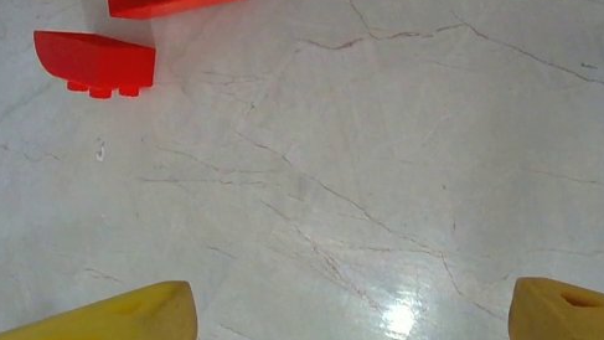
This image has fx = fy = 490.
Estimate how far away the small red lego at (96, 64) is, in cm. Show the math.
True size: about 5.1 cm
Edges: (40, 61), (154, 69)
Size in pixels = sqrt((154 - 40)^2 + (69 - 61)^2) = 114 px
Depth = focal length * true size / size in pixels = 490 * 5.1 / 114 = 21.9 cm
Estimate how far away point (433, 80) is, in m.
0.179
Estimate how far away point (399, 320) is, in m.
0.195
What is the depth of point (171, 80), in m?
0.236
